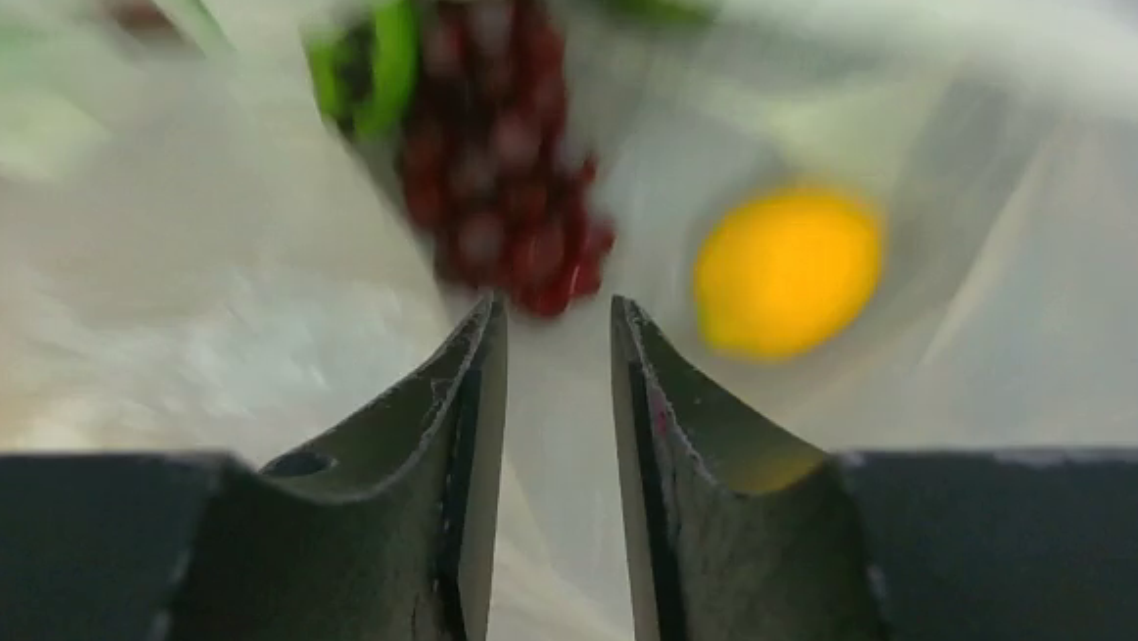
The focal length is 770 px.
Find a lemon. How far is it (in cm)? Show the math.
Location: (788, 267)
Edge pixels: (694, 271), (880, 271)
Span in the image = 880 - 694 = 186 px
Actual span ≈ 7.6 cm
Distance from the camera = focal length * actual span / span in the image = 770 * 7.6 / 186 = 31.5 cm
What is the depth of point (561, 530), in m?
0.34
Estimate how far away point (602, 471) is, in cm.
34.2
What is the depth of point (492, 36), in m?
0.28
